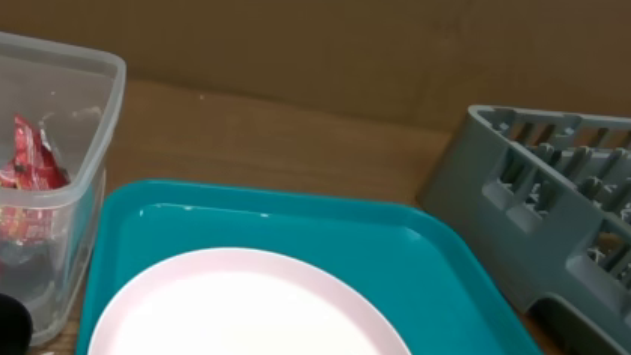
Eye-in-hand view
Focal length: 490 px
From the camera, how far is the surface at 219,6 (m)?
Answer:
0.559 m.
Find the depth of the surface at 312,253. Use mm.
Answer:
I'd say 388 mm.
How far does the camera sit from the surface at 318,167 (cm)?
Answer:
It's about 51.7 cm away.
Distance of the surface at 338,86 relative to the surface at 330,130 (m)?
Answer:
Close to 0.067 m.
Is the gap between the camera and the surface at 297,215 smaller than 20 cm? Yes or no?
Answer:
no
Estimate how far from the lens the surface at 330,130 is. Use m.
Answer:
Depth: 0.604 m.
